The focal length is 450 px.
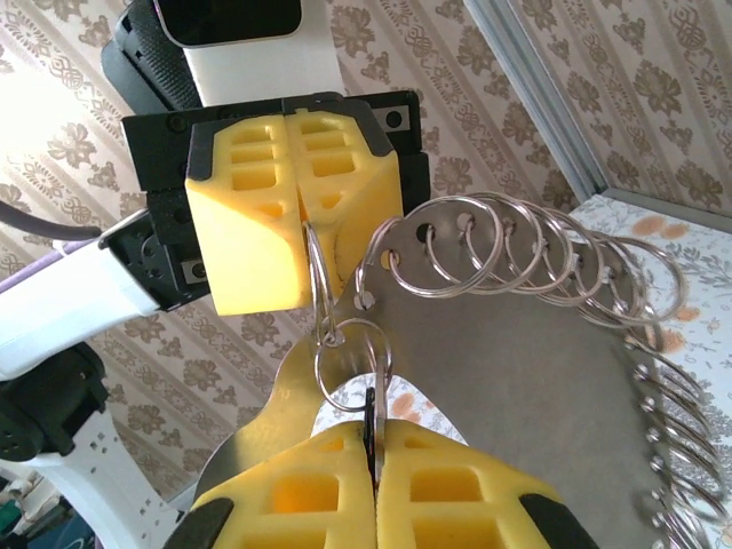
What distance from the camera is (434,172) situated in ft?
2.42

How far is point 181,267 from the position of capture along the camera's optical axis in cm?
16.9

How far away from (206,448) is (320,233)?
2.980 ft

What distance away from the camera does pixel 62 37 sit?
1.987 feet

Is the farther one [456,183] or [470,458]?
[456,183]

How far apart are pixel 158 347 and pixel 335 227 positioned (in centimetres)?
79.6

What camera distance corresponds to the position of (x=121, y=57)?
208mm

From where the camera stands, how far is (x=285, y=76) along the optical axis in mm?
149

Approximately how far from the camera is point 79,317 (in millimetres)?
291

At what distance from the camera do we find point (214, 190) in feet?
0.32

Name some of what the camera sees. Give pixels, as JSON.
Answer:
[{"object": "key", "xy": [371, 414]}, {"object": "small ring", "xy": [352, 366]}, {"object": "keyring", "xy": [388, 368]}]

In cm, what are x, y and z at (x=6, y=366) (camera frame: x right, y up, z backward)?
(-26.3, -6.7, -32.0)

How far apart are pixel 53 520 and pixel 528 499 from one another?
1.61 metres

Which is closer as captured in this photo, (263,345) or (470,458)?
(470,458)

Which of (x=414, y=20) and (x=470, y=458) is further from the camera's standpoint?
(x=414, y=20)

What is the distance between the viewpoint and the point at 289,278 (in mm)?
89

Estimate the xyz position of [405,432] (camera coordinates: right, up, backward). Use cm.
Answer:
(0.7, -3.0, -8.3)

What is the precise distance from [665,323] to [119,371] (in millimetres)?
828
